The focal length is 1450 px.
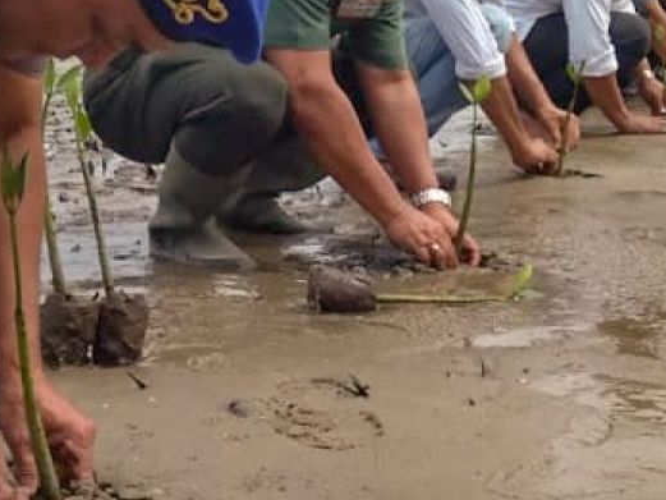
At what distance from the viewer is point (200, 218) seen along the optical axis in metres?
3.88

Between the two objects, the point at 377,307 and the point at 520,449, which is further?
the point at 377,307

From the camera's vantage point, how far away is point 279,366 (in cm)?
272

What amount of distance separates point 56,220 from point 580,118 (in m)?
3.39

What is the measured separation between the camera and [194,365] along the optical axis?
108 inches

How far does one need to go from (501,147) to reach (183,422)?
12.8ft

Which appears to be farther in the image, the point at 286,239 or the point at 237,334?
the point at 286,239

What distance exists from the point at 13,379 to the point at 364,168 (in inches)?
66.9

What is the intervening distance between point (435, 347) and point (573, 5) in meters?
3.26

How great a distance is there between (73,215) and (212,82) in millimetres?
1014

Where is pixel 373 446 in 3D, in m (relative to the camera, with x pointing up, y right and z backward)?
(-0.30, 0.06, -2.27)

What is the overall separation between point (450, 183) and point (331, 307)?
192cm

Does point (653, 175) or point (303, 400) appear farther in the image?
point (653, 175)

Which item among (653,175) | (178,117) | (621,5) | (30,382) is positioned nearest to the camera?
(30,382)

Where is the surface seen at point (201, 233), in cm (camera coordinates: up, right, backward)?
(4, -35, -387)

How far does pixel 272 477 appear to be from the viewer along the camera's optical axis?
2152mm

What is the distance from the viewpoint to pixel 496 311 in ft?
10.4

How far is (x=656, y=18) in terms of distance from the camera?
6953 millimetres

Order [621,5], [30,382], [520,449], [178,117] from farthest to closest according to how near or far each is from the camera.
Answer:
[621,5], [178,117], [520,449], [30,382]

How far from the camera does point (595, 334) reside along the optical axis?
2.96 metres

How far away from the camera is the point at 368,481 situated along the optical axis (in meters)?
2.13

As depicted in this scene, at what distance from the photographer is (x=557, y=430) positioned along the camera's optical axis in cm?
233

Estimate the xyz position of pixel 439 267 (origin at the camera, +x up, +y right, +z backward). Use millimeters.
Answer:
(-44, 268, -3665)
